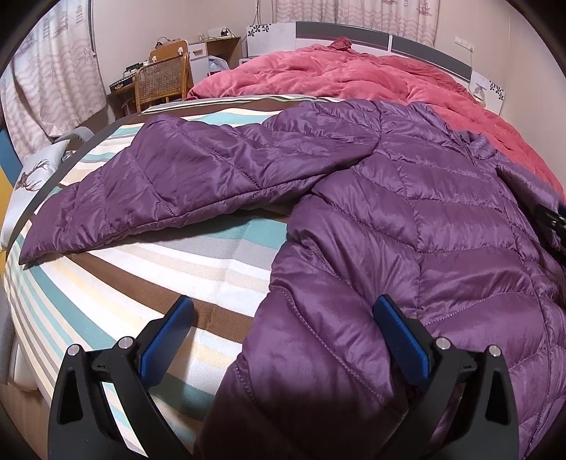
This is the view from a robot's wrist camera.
Input: Calculate the distance from the purple quilted puffer jacket at pixel (442, 219) to the striped sheet at pixel (148, 279). Report lengths in inches. Return JSON.
Output: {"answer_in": 8.5}
Input: Can you tell if the striped sheet at pixel (148, 279) is more than 2.5 inches away from the camera? Return JSON.
Output: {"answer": true}
Input: I'd like to know which is nearer the camera: the purple quilted puffer jacket at pixel (442, 219) or the pink-red quilt at pixel (371, 78). Return JSON.
Output: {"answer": "purple quilted puffer jacket"}
Input: Checking: how far is the wicker chair at pixel (159, 84) from my camera right now? Report lengths in inches. Return JSON.
Output: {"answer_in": 36.0}
Input: I want to know how far the point at (244, 104) is from the camera. Report lengths in inches. Return JSON.
Output: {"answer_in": 12.3}
Input: Quick one: depth of the point at (298, 255)? Report lengths in inches. Return JSON.
Output: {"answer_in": 4.8}
Input: need distance the pink-red quilt at pixel (371, 78) to the wicker chair at pixel (159, 84)
Report lengths in inches. Return JSON.
Output: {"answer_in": 46.2}
